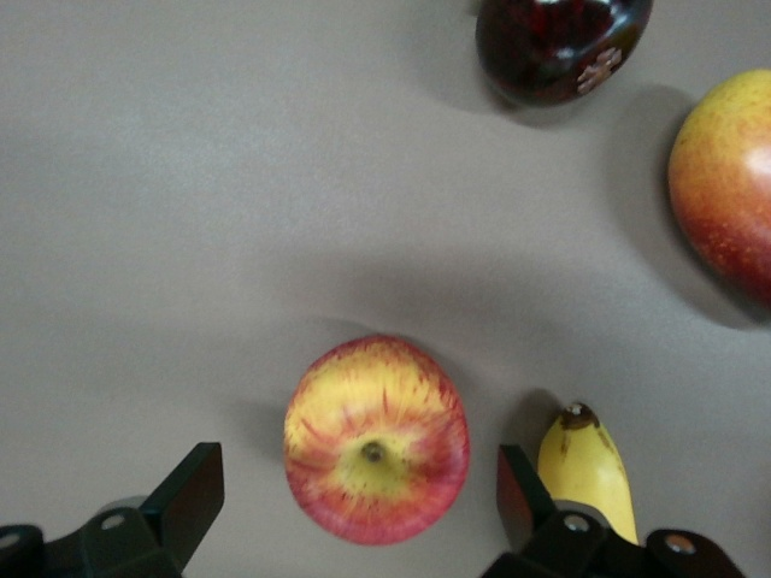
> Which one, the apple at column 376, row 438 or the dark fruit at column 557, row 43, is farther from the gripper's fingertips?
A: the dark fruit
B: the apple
A
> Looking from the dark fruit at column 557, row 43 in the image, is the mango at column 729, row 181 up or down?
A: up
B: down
B
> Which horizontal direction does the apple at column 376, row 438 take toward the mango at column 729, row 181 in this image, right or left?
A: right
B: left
A
